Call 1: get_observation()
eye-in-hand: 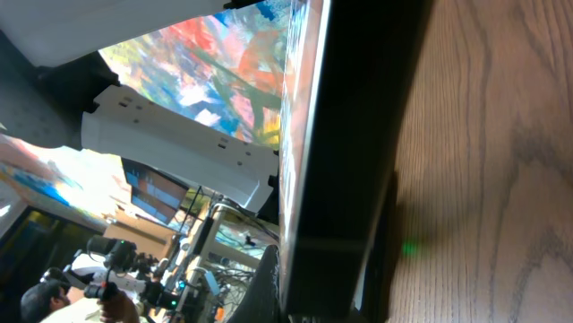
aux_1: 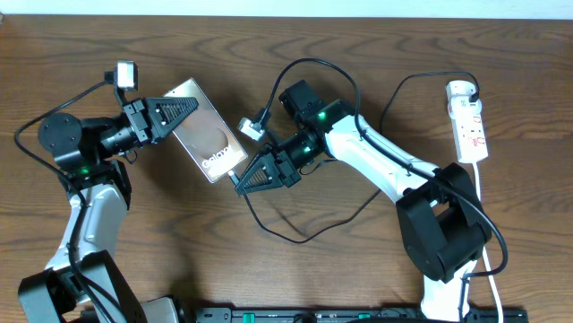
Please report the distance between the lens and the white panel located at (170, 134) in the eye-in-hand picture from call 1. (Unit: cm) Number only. 28.7
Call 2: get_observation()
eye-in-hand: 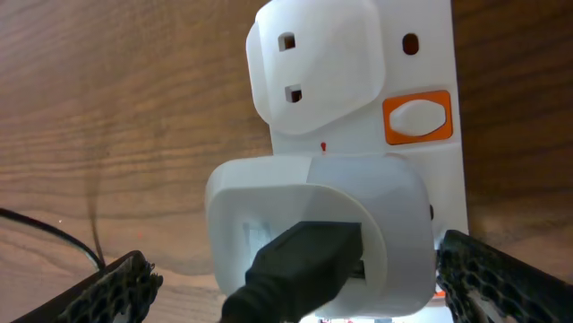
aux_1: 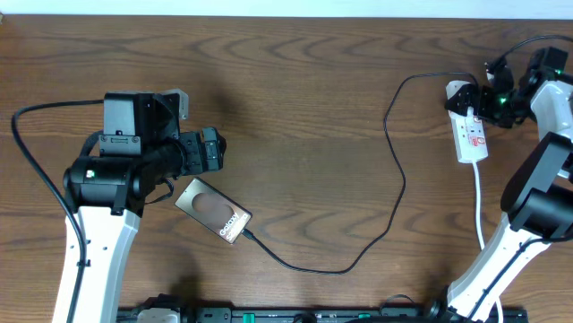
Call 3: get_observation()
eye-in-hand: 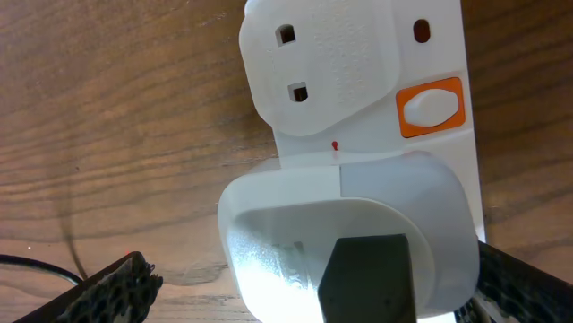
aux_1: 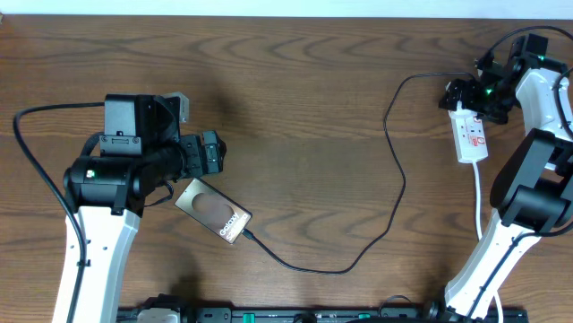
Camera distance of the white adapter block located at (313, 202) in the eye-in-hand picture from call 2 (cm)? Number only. 7.4
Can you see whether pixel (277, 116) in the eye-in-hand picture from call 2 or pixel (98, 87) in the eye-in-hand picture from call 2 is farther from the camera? pixel (98, 87) in the eye-in-hand picture from call 2
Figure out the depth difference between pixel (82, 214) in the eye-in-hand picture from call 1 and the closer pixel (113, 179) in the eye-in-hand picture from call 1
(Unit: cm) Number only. 127.6
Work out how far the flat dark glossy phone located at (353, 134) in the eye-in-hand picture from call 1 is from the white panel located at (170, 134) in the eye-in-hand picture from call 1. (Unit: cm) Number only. 27.4
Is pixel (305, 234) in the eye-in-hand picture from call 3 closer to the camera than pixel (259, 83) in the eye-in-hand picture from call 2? Yes.
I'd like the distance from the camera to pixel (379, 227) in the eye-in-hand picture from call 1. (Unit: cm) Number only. 37.4
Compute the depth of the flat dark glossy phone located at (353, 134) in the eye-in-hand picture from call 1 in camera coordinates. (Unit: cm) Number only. 4.3
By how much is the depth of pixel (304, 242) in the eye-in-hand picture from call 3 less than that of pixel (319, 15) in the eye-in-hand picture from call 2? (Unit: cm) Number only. 2.2
